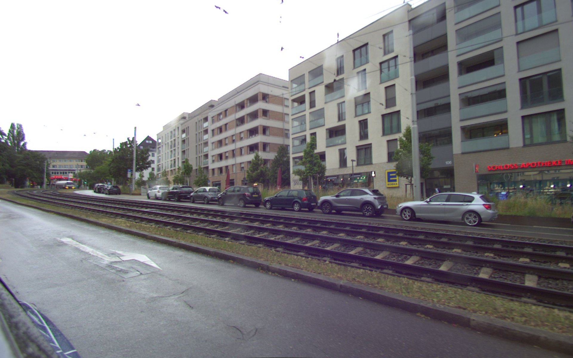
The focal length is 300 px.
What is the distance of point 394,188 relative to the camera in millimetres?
31034

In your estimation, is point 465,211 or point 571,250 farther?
point 465,211

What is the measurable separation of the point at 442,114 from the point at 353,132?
10.2m

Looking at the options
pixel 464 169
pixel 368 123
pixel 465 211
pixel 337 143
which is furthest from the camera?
pixel 337 143

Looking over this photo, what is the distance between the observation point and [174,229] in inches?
406

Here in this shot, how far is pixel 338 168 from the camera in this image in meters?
37.3

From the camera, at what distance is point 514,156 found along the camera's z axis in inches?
909

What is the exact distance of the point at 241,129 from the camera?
186ft

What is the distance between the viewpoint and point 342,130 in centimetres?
3917

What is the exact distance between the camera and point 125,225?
31.8ft

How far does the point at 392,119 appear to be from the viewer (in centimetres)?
3181

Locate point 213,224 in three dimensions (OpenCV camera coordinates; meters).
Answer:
(-2.64, 1.73, 11.47)

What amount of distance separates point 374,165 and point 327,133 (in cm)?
865

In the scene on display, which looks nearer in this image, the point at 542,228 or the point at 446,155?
the point at 542,228

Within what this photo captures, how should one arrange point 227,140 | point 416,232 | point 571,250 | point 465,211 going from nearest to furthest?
1. point 571,250
2. point 416,232
3. point 465,211
4. point 227,140

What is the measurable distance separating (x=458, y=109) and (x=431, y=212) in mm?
16924

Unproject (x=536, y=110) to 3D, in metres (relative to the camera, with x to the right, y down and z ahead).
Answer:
(18.93, -4.88, 22.12)

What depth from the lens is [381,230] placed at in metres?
10.3

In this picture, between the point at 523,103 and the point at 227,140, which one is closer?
the point at 523,103

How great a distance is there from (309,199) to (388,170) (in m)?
16.1

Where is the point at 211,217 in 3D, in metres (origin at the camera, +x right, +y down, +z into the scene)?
(-3.35, 1.85, 14.17)

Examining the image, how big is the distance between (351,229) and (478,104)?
21.5m

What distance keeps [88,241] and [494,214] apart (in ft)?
48.6
